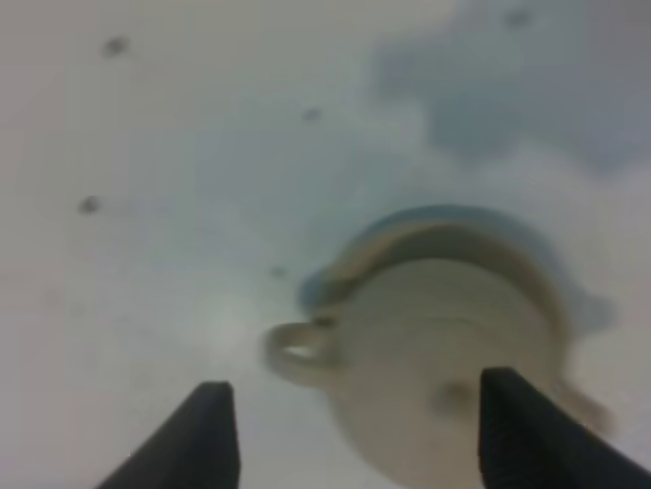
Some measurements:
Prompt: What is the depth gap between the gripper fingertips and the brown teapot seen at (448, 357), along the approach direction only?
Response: About 4.4 inches.

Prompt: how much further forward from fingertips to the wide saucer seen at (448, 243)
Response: About 5.5 inches.

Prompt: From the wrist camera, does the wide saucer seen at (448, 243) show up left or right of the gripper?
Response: Right.

